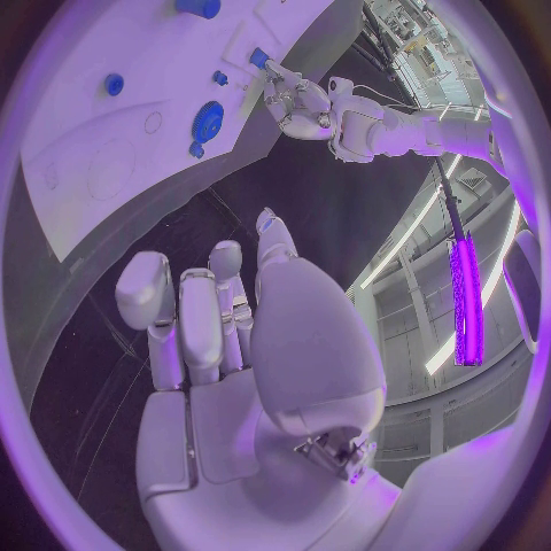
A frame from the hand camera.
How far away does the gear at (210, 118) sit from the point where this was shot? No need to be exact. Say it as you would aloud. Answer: seven inches
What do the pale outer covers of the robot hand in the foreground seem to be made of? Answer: They look like smooth, hard plastic.
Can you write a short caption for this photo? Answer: A robot's wrist camera looks past its own pale fingers as its other hand holds a blue part over a light work surface.
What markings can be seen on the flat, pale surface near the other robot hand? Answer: It has thin outlines on it, including circles and some straight-edged shapes.
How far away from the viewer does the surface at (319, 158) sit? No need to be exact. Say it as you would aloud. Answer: thirty-six inches
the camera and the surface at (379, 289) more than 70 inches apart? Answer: yes
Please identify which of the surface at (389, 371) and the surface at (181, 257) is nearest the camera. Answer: the surface at (181, 257)
